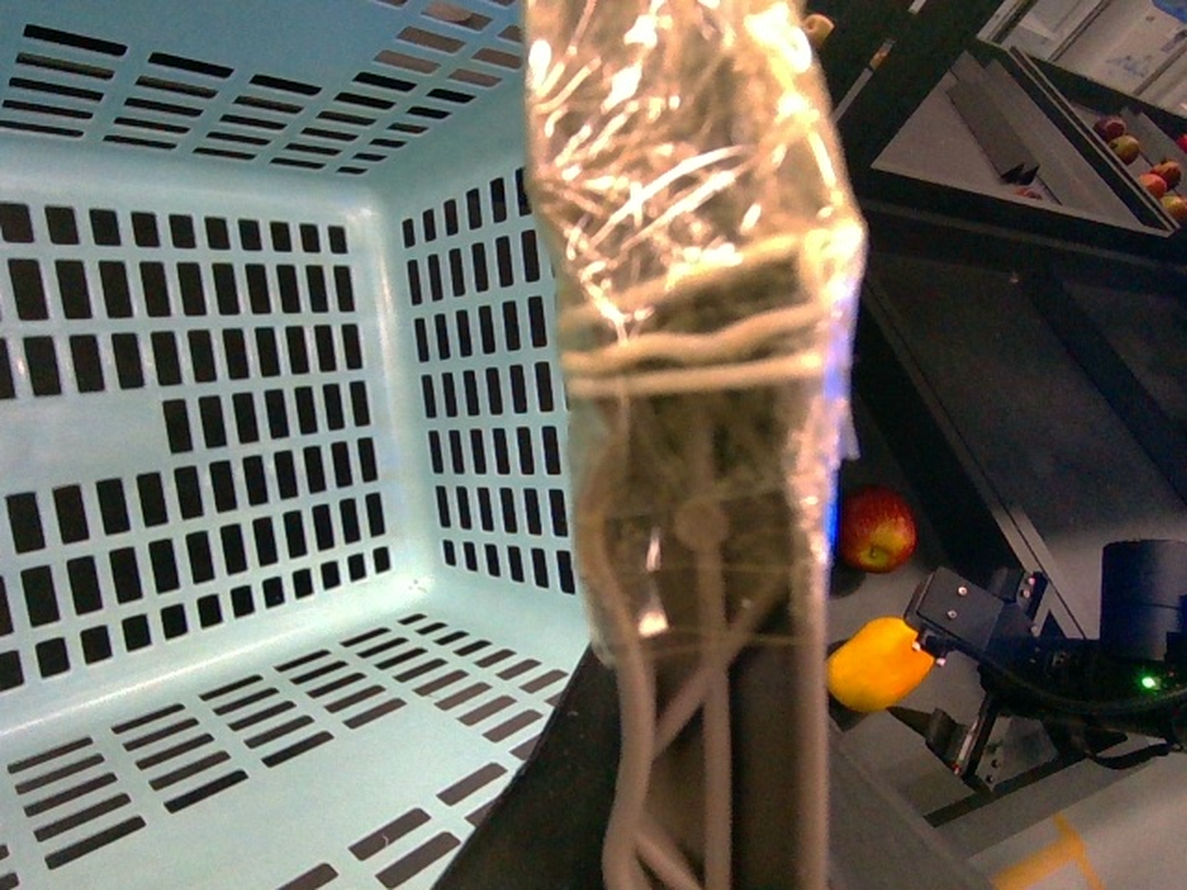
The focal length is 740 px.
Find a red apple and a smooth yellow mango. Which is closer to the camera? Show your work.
Red apple: pixel (880, 533), depth: about 74.1 cm
Smooth yellow mango: pixel (876, 668), depth: about 56.1 cm
Depths: 56.1 < 74.1
Closer to the camera: smooth yellow mango
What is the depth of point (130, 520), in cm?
28.6
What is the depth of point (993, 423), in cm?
96.6
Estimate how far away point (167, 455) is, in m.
0.292
